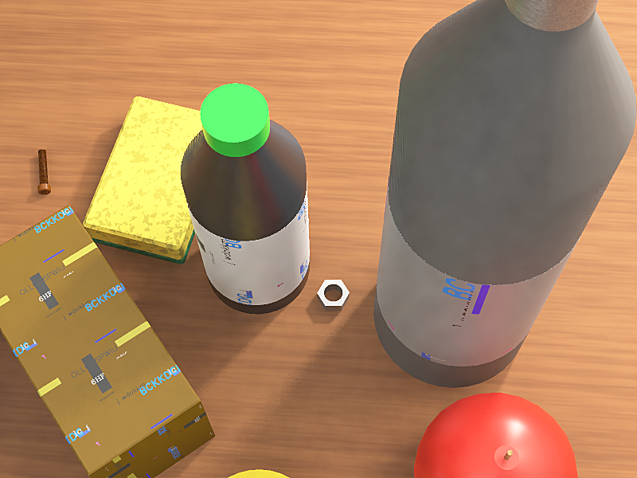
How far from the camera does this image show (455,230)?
402 mm

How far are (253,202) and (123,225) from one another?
5.57 inches

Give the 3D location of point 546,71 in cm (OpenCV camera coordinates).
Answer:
(7.4, -5.4, 33.6)

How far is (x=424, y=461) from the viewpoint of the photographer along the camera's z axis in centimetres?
50.9

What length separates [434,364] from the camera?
549mm

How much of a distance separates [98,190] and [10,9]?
167mm

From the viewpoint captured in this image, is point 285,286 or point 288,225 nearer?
point 288,225

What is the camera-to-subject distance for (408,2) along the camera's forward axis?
0.69 meters

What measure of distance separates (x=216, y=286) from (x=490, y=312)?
0.577 ft

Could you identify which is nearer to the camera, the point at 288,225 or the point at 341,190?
the point at 288,225

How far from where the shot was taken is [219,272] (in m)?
0.55

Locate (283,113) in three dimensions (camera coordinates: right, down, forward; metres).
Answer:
(-0.022, -0.079, 0.654)

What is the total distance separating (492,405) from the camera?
50.8 cm

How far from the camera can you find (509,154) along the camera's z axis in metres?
0.36

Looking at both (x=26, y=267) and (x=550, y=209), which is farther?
(x=26, y=267)

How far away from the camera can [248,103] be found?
1.495 feet

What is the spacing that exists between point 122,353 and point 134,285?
9.9 centimetres
